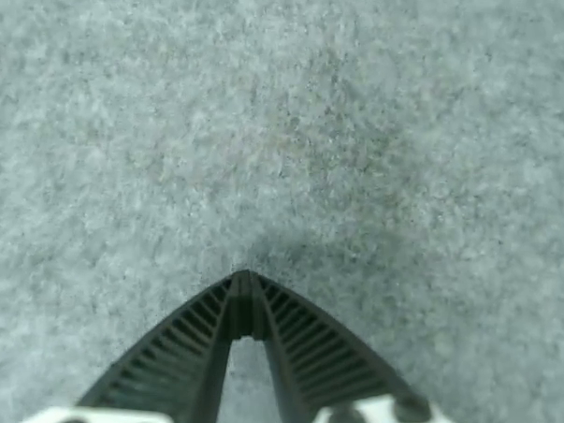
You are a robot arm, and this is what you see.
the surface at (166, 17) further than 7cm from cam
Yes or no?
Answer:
Yes.
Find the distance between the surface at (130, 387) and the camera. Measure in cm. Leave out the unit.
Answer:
8.3
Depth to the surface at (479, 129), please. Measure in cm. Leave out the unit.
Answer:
17.7
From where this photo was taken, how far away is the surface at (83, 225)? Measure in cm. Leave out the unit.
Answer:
15.2
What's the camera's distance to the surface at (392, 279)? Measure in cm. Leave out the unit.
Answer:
16.2
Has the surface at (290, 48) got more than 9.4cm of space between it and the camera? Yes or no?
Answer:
Yes.
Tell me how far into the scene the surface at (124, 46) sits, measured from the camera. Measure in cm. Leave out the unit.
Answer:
16.7
